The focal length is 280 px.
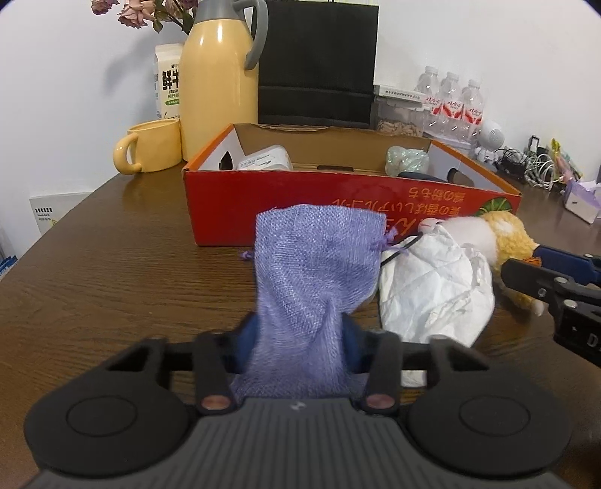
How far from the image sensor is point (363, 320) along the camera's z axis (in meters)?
0.181

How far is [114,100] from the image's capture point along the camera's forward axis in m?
0.582

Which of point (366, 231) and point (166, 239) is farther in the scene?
point (166, 239)

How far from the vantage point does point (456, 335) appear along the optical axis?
0.431 feet

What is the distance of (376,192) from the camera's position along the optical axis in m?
0.215

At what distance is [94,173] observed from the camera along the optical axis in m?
0.702

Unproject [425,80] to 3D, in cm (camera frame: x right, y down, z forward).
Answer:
(30.8, -41.7, 54.4)

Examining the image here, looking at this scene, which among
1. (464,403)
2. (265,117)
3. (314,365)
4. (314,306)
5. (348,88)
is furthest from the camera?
(265,117)

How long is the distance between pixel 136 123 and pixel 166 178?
0.418 metres

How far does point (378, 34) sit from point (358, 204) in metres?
0.573

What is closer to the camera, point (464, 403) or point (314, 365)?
point (464, 403)

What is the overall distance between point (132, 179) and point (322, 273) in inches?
15.13

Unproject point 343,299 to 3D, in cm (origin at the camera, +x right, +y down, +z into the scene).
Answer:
(2.7, 2.9, 16.9)

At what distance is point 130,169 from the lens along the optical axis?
381 mm

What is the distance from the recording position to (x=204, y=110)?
38.9cm

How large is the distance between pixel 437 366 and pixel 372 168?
41.0cm

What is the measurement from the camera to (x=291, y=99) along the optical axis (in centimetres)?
51.2
